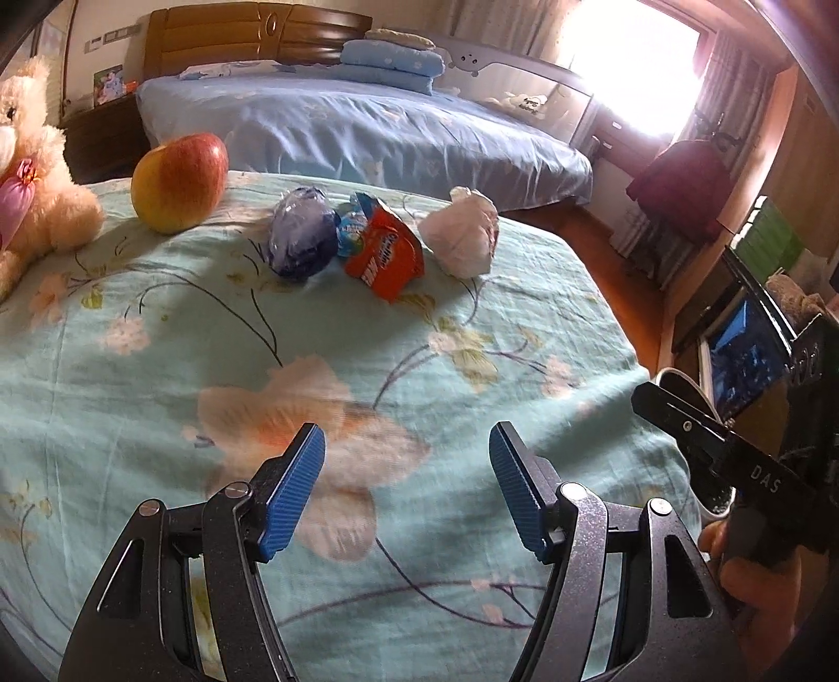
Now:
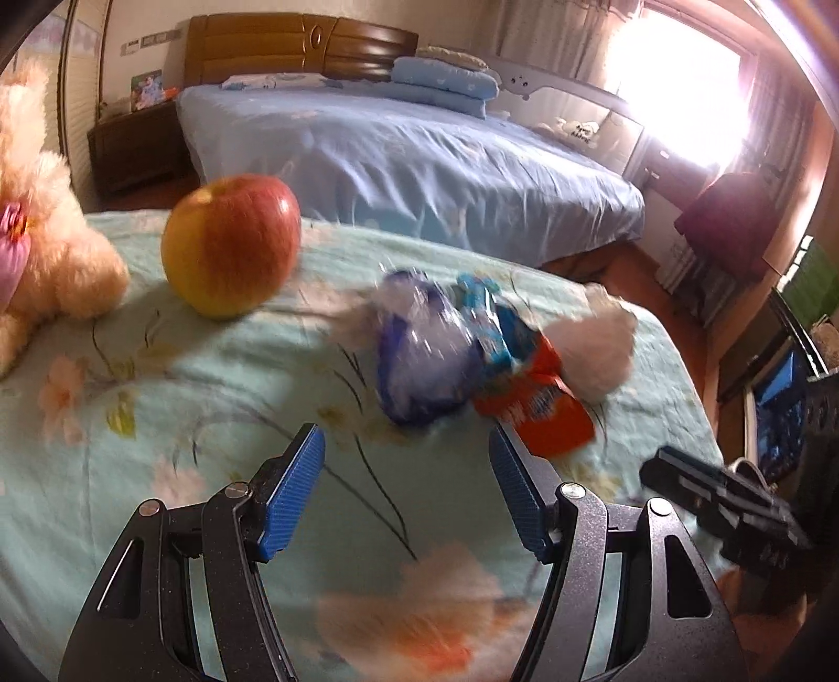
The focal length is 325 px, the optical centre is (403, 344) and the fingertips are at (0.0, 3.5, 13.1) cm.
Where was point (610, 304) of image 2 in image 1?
[466, 195]
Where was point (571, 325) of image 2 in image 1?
[435, 214]
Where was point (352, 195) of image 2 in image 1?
[278, 153]
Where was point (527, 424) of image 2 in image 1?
[378, 272]
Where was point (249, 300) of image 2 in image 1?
[189, 217]
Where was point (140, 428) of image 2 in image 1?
[105, 301]
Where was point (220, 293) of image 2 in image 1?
[169, 206]
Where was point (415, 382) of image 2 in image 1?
[289, 243]
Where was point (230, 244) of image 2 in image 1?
[177, 172]
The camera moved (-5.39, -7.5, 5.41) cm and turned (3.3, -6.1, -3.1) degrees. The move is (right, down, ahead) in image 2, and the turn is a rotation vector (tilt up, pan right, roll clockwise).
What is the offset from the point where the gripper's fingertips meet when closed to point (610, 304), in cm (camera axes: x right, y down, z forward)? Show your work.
Same point in image 1: (466, 195)
Lens distortion: too large to triangulate
Depth ≈ 17.8 cm
Right of the camera ≈ 13.4 cm
Down from the camera ≈ -2.6 cm
From the fingertips = (right, down, depth) − fingertips = (13.4, -2.6, 17.8) − (0.0, 3.5, 13.1) = (13.4, -6.1, 4.7) cm
Would the fingertips close on that exact spot? no
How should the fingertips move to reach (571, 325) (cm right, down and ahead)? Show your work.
Same point in image 1: (435, 214)
Lens distortion: too large to triangulate
Depth ≈ 19.2 cm
Right of the camera ≈ 11.0 cm
Down from the camera ≈ -1.3 cm
From the fingertips = (right, down, depth) − fingertips = (11.0, -1.3, 19.2) − (0.0, 3.5, 13.1) = (11.0, -4.8, 6.1) cm
Would the fingertips close on that exact spot? no
